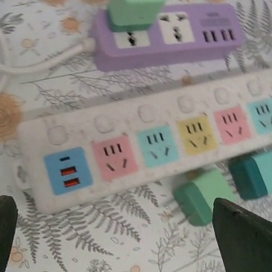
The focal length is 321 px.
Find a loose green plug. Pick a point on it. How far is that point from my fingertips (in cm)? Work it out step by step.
Where the fingertips would meet: pixel (112, 203), depth ≈ 14.9 cm
Loose green plug: pixel (203, 197), depth ≈ 29.5 cm
Ahead = object depth − fingertip depth = 29.5 − 14.9 = 14.6 cm
Right of the fingertips ≈ 8.5 cm
Down from the fingertips ≈ 1.3 cm
Straight-line distance = √(ahead² + right² + down²) = √(14.6² + 8.5² + 1.3²) = 16.9 cm
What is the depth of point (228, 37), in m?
0.332
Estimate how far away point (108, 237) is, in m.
0.293
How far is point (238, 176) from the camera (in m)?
0.330
